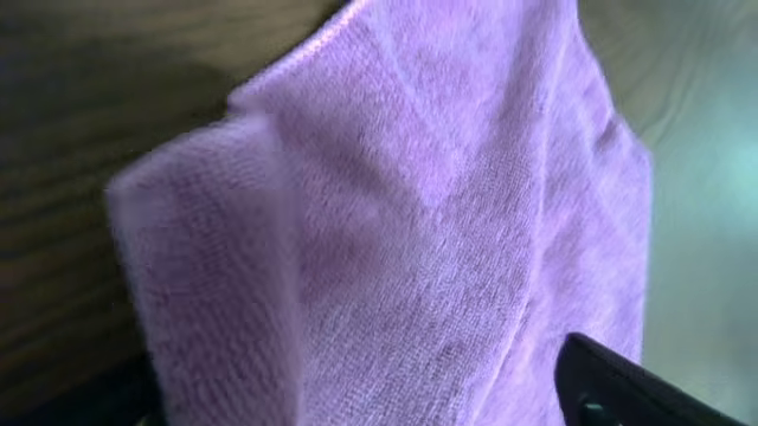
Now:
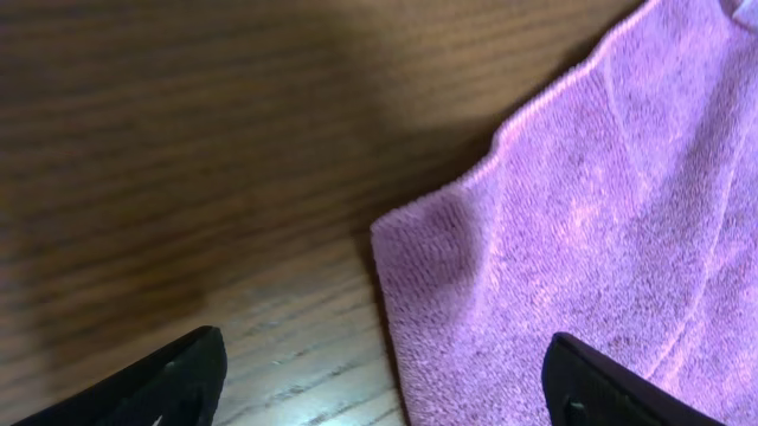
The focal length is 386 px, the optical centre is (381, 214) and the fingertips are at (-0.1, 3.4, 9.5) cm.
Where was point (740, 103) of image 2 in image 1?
[540, 59]
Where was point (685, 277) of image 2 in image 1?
[515, 254]
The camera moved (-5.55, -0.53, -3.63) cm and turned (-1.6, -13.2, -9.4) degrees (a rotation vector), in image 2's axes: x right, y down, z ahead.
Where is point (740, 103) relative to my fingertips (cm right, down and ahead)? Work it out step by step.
Same point in image 1: (540, 59)
Lens distortion: small
Without the rotation = (540, 59) rotated by (1.6, 13.2, 9.4) degrees = (689, 63)
Disparity in x = 689 - 740 = -51 px
Pixels from centre = 689 - 381 = 308 px
Depth = (focal length × move right - pixels from centre × move ahead) / disparity = (386 × (-5.55) - 308 × (-3.63)) / (-51) = (-2142.3 - (-1118.04)) / (-51) = -1024.26 / (-51) = 20.1 cm
Right of the camera ≈ 18.9 cm
Down from the camera ≈ -5.8 cm
From the fingertips = (right, down, depth) - fingertips = (18.9, -5.8, 20.1) - (-0.1, 3.4, 9.5) = (19.0, -9.2, 10.6) cm
Between the fingers? no
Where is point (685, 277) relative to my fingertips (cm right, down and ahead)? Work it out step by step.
Same point in image 1: (515, 254)
Lens distortion: small
Without the rotation = (515, 254) rotated by (1.6, 13.2, 9.4) degrees = (615, 279)
Disparity in x = 615 - 685 = -70 px
Pixels from centre = 615 - 381 = 234 px
Depth = (focal length × move right - pixels from centre × move ahead) / disparity = (386 × (-5.55) - 234 × (-3.63)) / (-70) = (-2142.3 - (-849.42)) / (-70) = -1292.88 / (-70) = 18.5 cm
Right of the camera ≈ 14.8 cm
Down from the camera ≈ 3.1 cm
From the fingertips = (right, down, depth) - fingertips = (14.8, 3.1, 18.5) - (-0.1, 3.4, 9.5) = (14.9, -0.3, 9.0) cm
Between the fingers? no
